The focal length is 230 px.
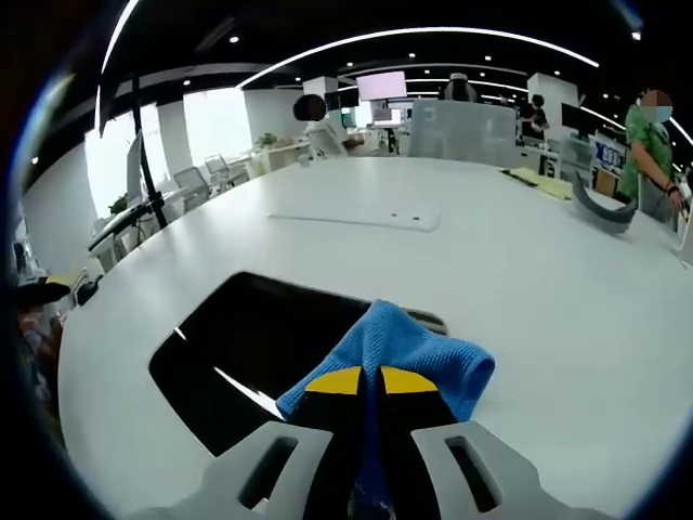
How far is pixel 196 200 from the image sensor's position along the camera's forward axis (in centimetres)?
231.2

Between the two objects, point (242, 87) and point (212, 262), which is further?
point (242, 87)

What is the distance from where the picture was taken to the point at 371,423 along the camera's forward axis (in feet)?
0.27

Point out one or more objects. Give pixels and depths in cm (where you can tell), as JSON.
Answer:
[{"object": "blue cloth", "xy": [406, 347], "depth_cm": 11.7}, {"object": "thin flat white sheet", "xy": [358, 213], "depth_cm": 34.8}, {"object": "mirror", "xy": [260, 352]}]

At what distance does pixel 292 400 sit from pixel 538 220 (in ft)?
1.35

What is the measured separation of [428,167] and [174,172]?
207.52 inches

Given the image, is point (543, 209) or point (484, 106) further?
point (484, 106)

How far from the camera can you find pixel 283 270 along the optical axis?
241 millimetres

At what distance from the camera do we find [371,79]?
220.3 cm

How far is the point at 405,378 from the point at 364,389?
20mm

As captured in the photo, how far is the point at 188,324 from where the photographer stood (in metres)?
0.17

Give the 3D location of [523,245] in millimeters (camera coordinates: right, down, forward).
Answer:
(212, -25, 233)

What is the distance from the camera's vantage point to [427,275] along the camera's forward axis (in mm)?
209

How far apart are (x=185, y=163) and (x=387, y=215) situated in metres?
5.43

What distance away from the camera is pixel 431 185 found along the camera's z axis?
449 millimetres

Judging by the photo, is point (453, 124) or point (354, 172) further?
point (453, 124)

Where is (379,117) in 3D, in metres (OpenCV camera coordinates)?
(0.303, -1.898, 2.507)

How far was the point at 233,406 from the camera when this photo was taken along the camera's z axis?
0.11 meters
